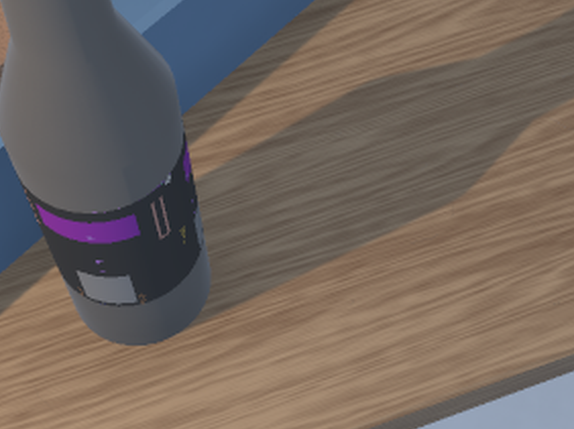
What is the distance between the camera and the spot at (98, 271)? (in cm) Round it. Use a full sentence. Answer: The camera is separated from the spot at (98, 271) by 43 centimetres.
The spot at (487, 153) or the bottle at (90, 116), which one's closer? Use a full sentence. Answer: Looking at the bottle at (90, 116) and the spot at (487, 153), what sits nearer the lens is the bottle at (90, 116).
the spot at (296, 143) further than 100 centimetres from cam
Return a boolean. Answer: false
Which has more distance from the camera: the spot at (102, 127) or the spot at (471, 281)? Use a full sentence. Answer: In terms of distance to the camera, between the spot at (471, 281) and the spot at (102, 127) the larger belongs to the spot at (471, 281).
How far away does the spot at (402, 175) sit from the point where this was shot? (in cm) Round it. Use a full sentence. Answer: The distance between the lens and the spot at (402, 175) is 52 centimetres.
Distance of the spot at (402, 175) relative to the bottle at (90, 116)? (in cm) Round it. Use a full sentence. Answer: The actual distance between the bottle at (90, 116) and the spot at (402, 175) is close to 21 centimetres.
